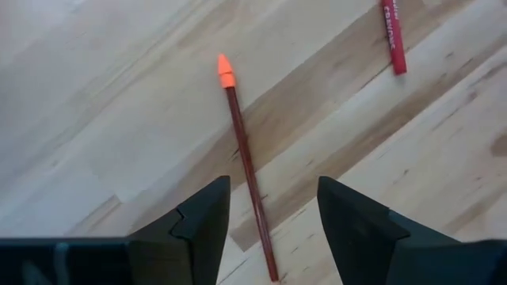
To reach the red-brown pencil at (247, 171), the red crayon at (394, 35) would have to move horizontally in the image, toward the left.
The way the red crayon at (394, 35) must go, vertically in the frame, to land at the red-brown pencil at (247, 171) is down.
